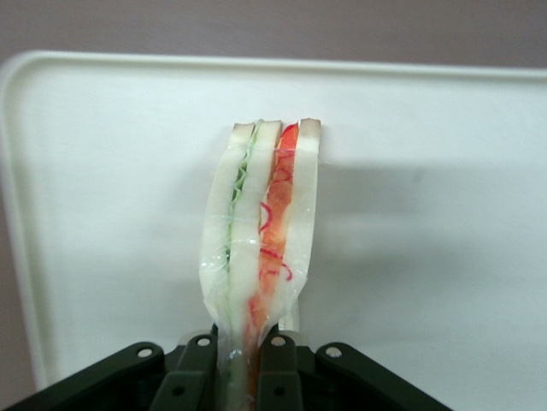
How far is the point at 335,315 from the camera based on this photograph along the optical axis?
8.59 inches

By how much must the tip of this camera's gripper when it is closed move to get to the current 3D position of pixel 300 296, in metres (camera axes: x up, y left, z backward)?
(-0.004, -0.028, -0.052)

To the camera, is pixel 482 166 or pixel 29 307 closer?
pixel 482 166

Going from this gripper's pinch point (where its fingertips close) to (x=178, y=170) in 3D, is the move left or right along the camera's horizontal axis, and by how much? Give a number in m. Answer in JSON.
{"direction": "left", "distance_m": 0.046}

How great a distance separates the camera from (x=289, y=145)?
16.2cm

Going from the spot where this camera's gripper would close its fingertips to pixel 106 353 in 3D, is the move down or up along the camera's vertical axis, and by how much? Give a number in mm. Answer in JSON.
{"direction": "down", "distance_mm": 48}

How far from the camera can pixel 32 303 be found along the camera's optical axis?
0.225m

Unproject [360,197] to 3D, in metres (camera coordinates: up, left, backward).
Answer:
(0.008, -0.050, -0.198)

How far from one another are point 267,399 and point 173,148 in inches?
5.94

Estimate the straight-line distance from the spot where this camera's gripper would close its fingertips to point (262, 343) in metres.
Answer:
0.047

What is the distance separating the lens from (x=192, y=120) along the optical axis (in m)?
0.190

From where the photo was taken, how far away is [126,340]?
0.746ft

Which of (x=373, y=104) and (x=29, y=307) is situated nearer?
(x=373, y=104)

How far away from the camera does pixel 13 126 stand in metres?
0.194

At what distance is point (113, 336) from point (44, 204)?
98mm

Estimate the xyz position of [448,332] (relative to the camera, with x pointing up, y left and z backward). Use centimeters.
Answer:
(-8.1, -11.4, -21.8)

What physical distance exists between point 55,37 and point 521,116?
0.263 m

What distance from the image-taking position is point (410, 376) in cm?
22.8

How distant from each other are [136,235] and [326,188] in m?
0.122

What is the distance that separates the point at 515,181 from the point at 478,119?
0.044 metres

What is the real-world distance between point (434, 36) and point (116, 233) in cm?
21.7

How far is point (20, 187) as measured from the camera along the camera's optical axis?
204 mm

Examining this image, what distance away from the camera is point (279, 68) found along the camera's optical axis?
0.598 feet

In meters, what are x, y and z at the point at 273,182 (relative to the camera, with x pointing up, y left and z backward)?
(0.012, 0.001, -0.147)

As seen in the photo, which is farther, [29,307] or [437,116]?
[29,307]
